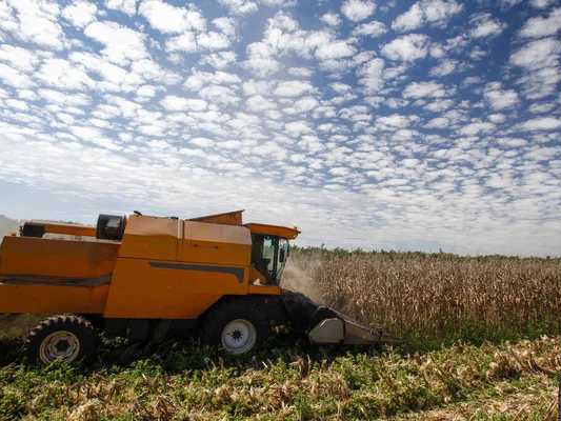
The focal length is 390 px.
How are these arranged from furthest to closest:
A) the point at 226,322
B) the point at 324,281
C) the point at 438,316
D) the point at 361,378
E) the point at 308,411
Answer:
the point at 324,281 → the point at 438,316 → the point at 226,322 → the point at 361,378 → the point at 308,411

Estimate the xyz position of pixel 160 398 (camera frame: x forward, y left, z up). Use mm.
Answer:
(4324, 1326, -2081)

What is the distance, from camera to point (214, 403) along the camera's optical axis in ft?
14.8

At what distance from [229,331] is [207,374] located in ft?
4.28

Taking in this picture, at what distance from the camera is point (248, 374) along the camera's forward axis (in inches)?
218

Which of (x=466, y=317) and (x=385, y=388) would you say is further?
(x=466, y=317)

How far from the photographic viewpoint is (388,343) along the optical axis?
23.2 feet

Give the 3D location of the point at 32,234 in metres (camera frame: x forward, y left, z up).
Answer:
(6.66, 4.23, -0.41)

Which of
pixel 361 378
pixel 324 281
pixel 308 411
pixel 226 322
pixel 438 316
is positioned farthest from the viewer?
pixel 324 281

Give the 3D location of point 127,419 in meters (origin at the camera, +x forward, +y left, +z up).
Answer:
(3.99, 1.56, -2.13)

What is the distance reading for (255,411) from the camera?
14.6 feet

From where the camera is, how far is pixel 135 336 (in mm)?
6372

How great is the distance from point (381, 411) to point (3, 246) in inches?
231

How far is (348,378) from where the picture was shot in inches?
213

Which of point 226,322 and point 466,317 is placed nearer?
point 226,322

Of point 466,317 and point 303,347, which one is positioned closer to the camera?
point 303,347

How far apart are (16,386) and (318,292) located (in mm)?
8184

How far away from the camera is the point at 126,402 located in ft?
14.7

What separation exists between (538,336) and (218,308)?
7030mm

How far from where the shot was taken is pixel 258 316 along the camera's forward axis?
22.2 ft

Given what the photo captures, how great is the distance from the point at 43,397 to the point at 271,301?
373cm

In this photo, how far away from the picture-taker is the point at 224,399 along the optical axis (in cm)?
461

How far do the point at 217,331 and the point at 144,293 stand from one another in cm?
134
